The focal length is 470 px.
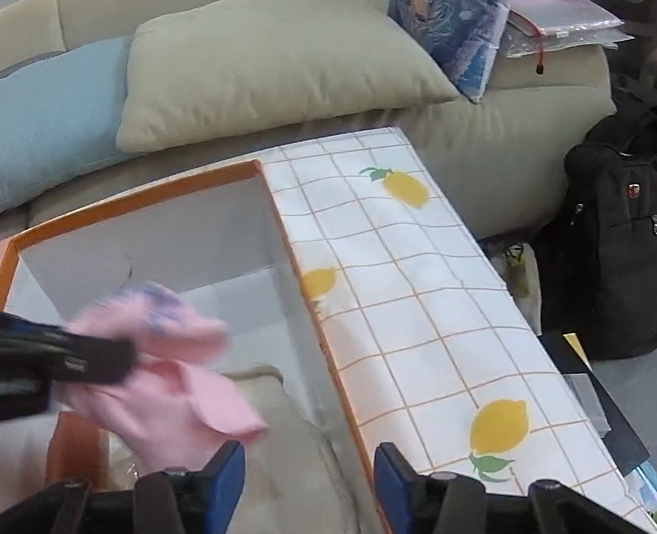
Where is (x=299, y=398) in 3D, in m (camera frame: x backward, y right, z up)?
(-0.334, -0.021, -0.094)

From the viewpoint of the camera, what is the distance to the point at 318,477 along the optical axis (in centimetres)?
27.0

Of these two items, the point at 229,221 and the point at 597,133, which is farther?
the point at 597,133

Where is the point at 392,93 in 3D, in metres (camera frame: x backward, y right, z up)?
(-0.610, 0.086, 0.235)

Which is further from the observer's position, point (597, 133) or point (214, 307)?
point (597, 133)

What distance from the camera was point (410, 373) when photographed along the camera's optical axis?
345 mm

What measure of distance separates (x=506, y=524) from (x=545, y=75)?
0.823m

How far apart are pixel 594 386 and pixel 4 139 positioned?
0.852 m

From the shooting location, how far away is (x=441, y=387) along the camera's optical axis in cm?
33.6

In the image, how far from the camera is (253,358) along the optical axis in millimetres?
365

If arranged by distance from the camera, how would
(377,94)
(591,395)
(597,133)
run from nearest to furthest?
(591,395), (377,94), (597,133)

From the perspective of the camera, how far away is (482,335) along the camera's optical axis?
372mm

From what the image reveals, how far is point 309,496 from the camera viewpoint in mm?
261

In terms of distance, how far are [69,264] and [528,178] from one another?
28.07 inches

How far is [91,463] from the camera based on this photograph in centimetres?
24.0

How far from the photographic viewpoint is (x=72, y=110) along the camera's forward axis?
586 millimetres

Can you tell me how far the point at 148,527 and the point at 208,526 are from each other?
0.023 meters
